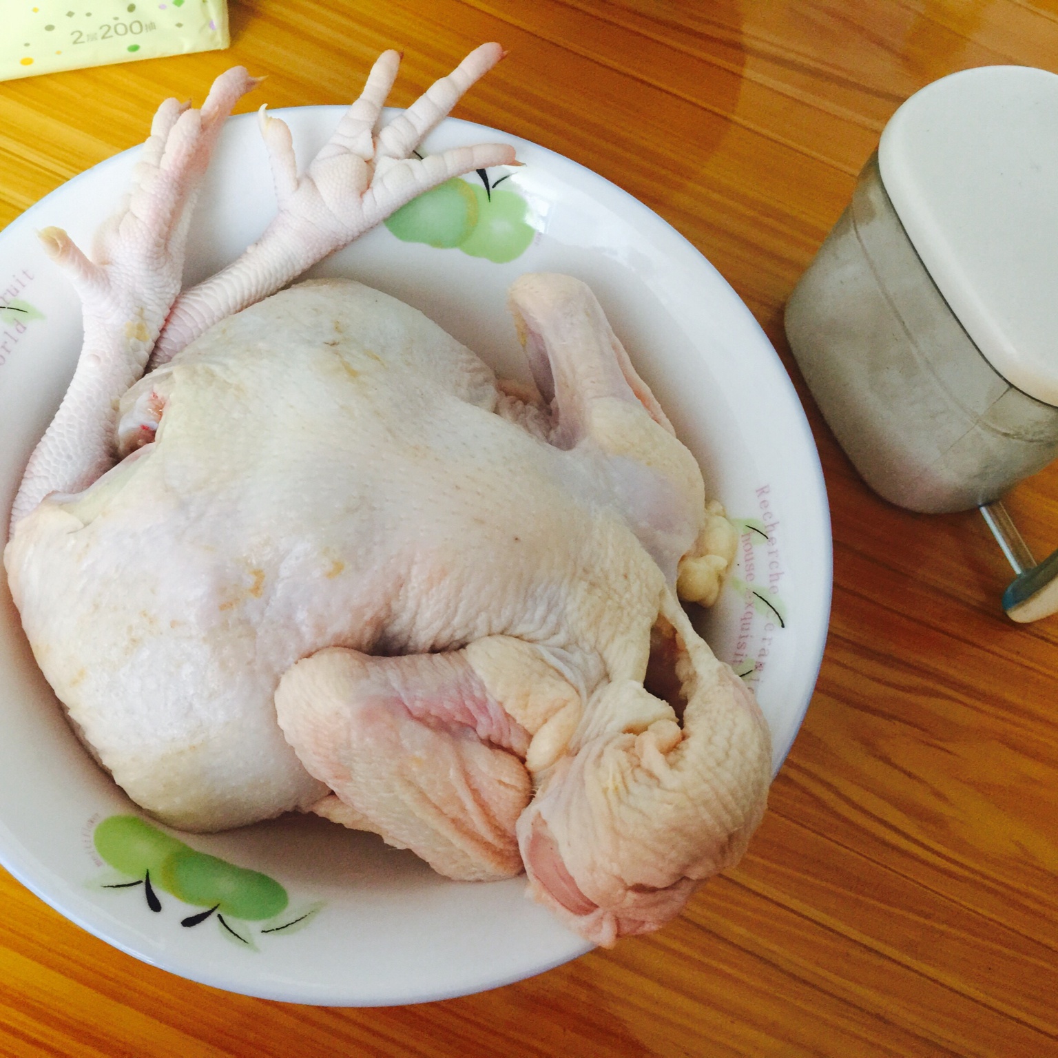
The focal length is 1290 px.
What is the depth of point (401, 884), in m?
0.31
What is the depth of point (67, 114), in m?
0.39
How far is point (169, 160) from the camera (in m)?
0.33
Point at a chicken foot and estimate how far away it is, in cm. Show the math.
Pixel: (125, 289)
Opposite edges: (14, 524), (236, 67)
Size in pixels = √((236 − 14)² + (524 − 67)²) = 508 px
Real size ≈ 13.0 cm
Depth = focal length × real size / size in pixels = 1290 × 13.0 / 508 = 33.0 cm
